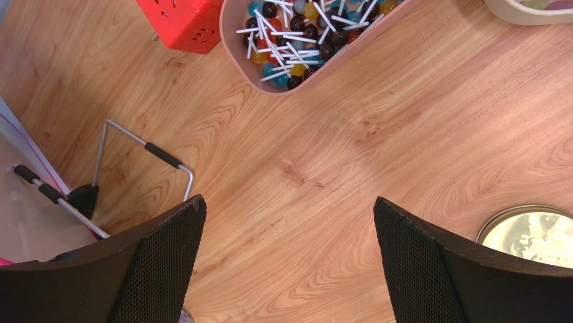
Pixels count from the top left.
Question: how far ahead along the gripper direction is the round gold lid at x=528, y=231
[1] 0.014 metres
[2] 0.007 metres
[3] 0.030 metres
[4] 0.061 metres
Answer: 3

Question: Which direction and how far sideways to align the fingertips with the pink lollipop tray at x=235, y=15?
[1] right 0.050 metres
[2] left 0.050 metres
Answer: 2

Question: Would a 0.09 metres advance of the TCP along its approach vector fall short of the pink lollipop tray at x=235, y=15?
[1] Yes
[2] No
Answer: 1

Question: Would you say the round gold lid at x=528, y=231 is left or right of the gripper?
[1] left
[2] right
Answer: 2

